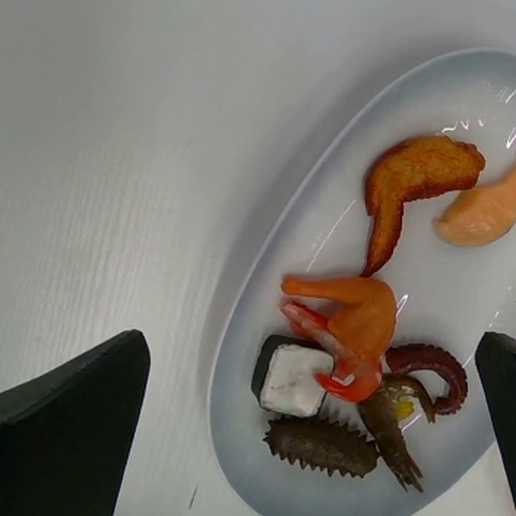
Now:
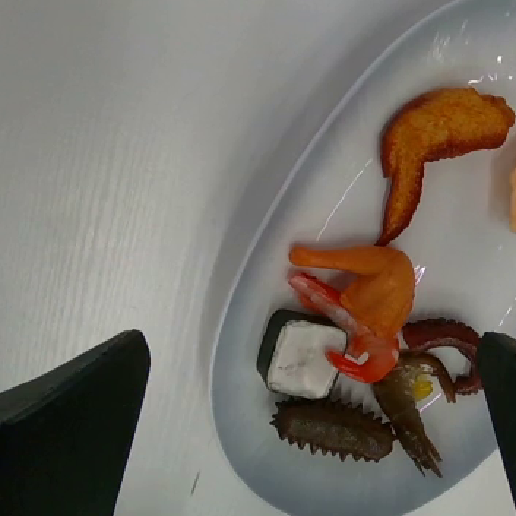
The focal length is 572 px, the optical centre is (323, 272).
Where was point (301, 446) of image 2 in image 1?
[292, 462]
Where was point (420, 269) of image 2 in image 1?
[402, 298]
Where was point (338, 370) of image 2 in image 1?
[326, 390]
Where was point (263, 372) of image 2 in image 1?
[257, 391]
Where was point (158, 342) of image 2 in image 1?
[161, 364]
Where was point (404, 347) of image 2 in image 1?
[386, 370]
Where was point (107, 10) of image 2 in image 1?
[122, 68]
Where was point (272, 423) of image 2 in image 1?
[265, 439]
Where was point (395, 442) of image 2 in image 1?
[379, 458]
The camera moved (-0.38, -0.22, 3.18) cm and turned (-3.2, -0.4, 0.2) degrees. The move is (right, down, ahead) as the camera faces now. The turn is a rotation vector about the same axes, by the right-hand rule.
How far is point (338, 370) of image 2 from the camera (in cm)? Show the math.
Same point in image 1: (326, 390)
Lens distortion: small
Corrected for the turn = (326, 390) rotated by (3.2, 0.4, -0.2) degrees = (330, 357)
Parallax in y = 357 - 370 = -13 px
Pixels from centre = 357 - 272 = 85 px
Depth = (focal length * move down - pixels from centre * move ahead) / parallax = (572 * (-0.22) - 85 * 3.18) / (-13) = (-125.84 - 270.3) / (-13) = -396.14 / (-13) = 30.5 cm
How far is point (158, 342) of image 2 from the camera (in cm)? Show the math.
Same point in image 1: (161, 364)
Lens distortion: small
Corrected for the turn = (161, 364) rotated by (3.2, 0.4, -0.2) degrees = (167, 332)
Parallax in y = 332 - 342 = -10 px
Pixels from centre = 332 - 272 = 60 px
Depth = (focal length * move down - pixels from centre * move ahead) / parallax = (572 * (-0.22) - 60 * 3.18) / (-10) = (-125.84 - 190.8) / (-10) = -316.64 / (-10) = 31.7 cm
